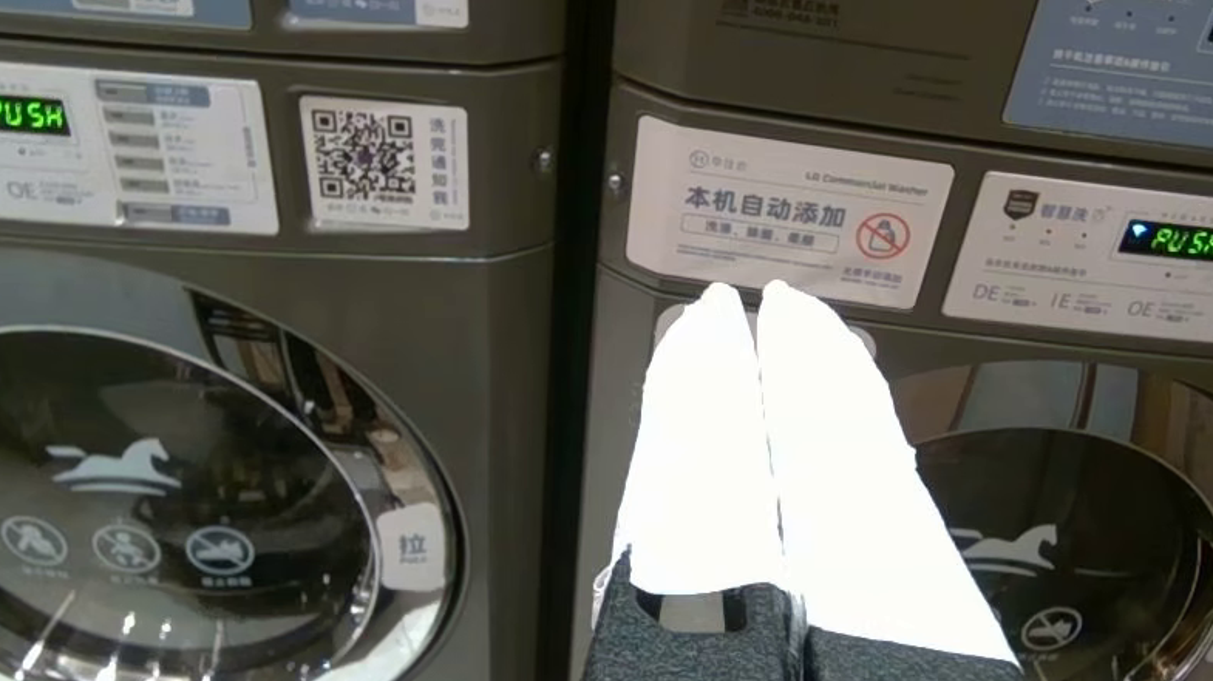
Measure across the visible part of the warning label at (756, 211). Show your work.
True size: about 18.9 cm
Opposite edges: (633, 192), (934, 240)
Size in the image = sqrt((934 - 633)^2 + (240 - 192)^2) = 305 px
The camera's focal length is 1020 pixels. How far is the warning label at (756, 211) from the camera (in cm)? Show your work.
Distance = focal length * true size / size in the image = 1020 * 18.9 / 305 = 63.2 cm
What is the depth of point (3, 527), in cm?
81.4
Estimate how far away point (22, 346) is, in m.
0.712
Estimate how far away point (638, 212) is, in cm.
64.2
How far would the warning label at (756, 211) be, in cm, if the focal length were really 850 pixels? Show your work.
Distance = focal length * true size / size in the image = 850 * 18.9 / 305 = 52.7 cm
